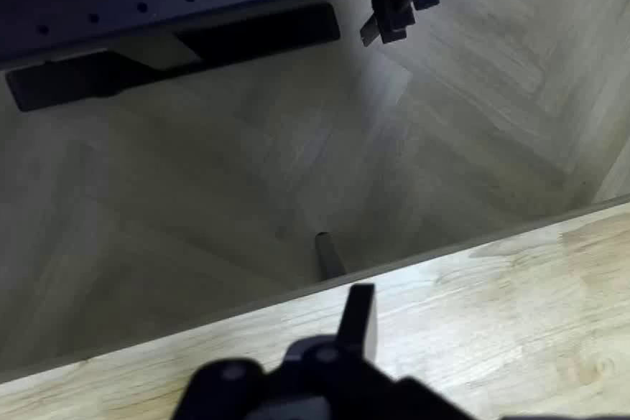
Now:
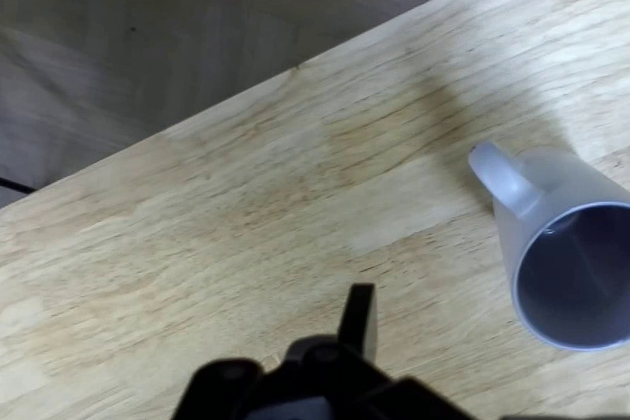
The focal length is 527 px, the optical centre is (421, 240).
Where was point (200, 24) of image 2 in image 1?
[23, 198]
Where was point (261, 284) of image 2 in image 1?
out of view
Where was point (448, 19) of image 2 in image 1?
[211, 339]
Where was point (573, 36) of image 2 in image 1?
hidden
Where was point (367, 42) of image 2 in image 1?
[147, 348]
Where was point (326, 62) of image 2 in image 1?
[111, 359]
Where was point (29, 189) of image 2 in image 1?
out of view
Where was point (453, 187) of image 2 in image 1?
out of view
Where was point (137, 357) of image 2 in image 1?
out of view
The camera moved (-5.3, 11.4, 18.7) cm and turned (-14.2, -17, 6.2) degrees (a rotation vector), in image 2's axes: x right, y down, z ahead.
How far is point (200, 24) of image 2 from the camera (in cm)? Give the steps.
In image 1: (23, 198)
Lens distortion: small
With the camera's turn undone = (23, 198) rotated by (14.2, 17, -6.2) degrees = (211, 109)
Disparity in y = 109 − 24 = 85 px
Pixels from centre = 109 − 240 = -131 px
Depth = (focal length × move down − pixels from centre × move ahead) / disparity = (527 × 11.4 − (-131) × 18.7) / 85 = (6007.8 − (-2449.7)) / 85 = 8457.5 / 85 = 99.5 cm
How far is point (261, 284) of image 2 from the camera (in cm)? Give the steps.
In image 1: out of view, so can't triangulate
Estimated depth ≈ 40.4 cm
